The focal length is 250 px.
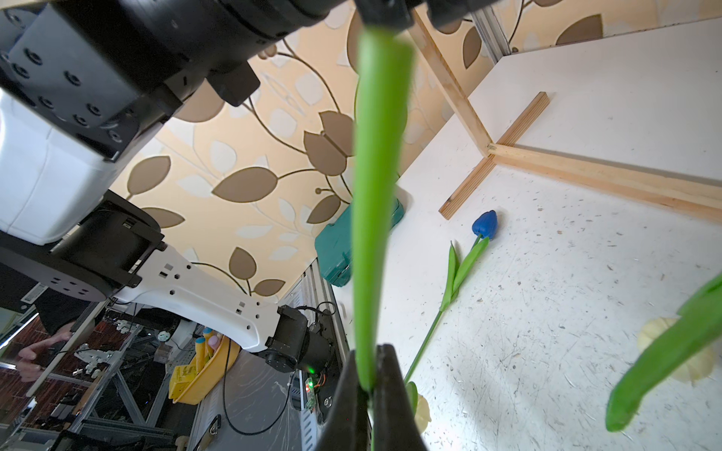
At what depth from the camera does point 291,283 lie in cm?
79.3

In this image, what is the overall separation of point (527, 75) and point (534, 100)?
12.5 cm

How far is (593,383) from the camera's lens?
23.6 cm

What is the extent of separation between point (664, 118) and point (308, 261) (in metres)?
0.76

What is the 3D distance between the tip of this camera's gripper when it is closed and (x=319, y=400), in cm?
44.0

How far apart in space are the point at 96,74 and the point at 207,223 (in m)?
0.61

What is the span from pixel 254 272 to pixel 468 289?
606 millimetres

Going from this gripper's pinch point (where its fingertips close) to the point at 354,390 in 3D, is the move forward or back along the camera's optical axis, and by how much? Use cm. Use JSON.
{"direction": "back", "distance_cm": 1.9}

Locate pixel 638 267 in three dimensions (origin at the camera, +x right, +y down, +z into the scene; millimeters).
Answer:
(274, 44, 255)

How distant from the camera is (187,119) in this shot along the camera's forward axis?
548 mm

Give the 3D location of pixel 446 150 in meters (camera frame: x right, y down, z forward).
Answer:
(0.189, -0.156, 0.600)

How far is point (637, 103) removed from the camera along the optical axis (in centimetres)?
34.2

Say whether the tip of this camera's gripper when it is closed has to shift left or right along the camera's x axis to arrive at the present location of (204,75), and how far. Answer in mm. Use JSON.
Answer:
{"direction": "left", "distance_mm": 79}

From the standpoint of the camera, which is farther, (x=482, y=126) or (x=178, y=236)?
(x=178, y=236)

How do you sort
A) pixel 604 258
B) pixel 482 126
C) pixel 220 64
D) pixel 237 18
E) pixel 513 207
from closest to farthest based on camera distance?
pixel 237 18 → pixel 220 64 → pixel 604 258 → pixel 513 207 → pixel 482 126

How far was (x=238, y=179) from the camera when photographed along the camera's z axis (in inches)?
24.69

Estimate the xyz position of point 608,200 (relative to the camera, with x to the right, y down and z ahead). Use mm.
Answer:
(292, -23, 305)

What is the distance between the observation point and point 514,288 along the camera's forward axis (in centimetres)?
32.9

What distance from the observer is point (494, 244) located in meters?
0.38

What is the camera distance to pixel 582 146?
366mm

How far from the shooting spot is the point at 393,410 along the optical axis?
0.223 ft

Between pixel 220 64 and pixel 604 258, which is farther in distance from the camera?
pixel 604 258

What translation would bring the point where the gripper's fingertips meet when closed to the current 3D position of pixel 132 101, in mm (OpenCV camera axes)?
(-112, -103, 24)

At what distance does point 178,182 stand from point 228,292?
34.8cm

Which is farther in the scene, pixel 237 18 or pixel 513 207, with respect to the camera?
pixel 513 207

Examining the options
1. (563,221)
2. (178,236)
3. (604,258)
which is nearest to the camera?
(604,258)

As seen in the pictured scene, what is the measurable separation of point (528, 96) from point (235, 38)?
569mm
